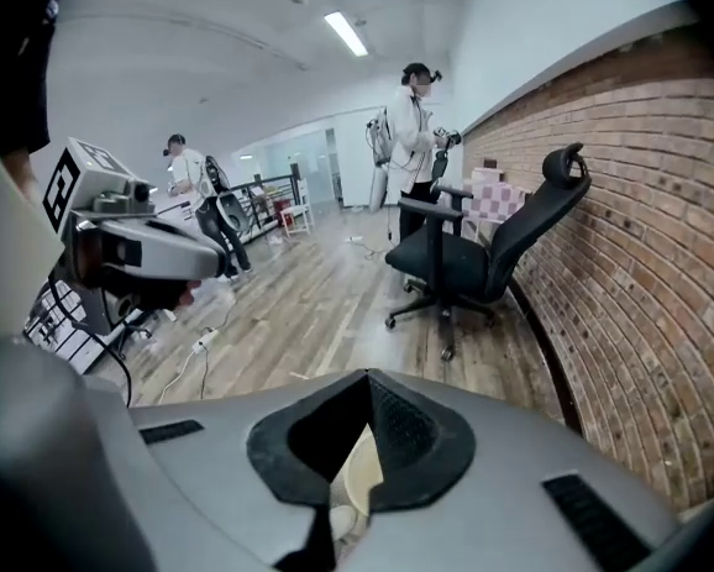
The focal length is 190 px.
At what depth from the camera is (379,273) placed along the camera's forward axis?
5.501ft

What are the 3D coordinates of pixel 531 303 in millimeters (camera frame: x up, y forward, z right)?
(-125, 926, 1125)

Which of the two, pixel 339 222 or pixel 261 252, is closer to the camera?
pixel 261 252

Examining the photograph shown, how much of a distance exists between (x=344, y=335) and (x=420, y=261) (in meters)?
0.643

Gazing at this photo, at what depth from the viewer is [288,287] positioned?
1.683 metres

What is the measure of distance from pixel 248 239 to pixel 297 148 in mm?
2632

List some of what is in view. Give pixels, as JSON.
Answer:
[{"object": "bin", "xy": [353, 472]}]

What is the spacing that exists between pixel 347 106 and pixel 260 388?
4.576 m

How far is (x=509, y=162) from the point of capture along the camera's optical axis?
1117 mm

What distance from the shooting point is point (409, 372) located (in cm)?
86.5

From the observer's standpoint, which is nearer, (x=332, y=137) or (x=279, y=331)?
(x=279, y=331)

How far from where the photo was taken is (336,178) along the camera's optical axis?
4116 millimetres

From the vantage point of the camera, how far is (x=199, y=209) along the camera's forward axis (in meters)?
1.359

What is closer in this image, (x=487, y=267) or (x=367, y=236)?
(x=487, y=267)

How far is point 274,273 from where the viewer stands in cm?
194.9

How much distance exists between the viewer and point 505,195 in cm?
95.0

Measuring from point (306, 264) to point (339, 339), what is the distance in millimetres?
1144

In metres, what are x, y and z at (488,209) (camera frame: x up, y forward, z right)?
(0.520, 1.044, 0.897)
